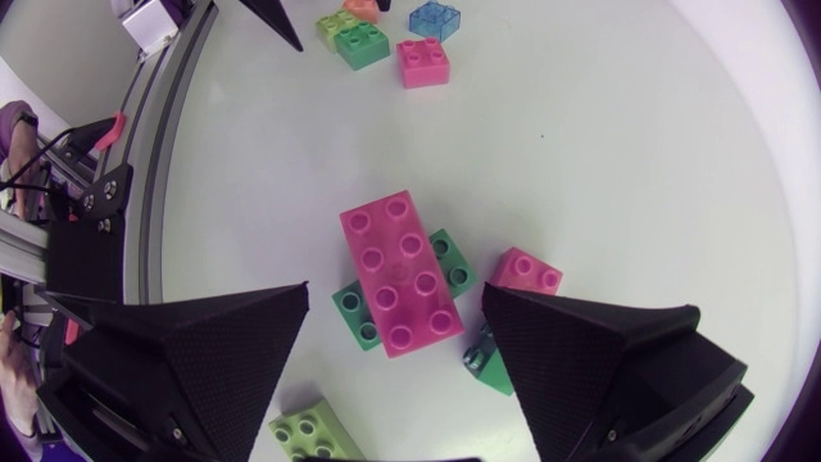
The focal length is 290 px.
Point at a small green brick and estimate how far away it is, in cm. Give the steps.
Position in the image: (459, 276)
Opposite edges: (436, 231), (465, 289)
Span in the image = √((465 - 436)² + (289 - 231)²) = 65 px
Real span ≈ 3.0 cm
Depth = focal length × real span / span in the image = 290 × 3.0 / 65 = 13.4 cm
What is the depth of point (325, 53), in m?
0.21
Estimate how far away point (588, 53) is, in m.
0.20
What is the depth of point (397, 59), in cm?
20.2
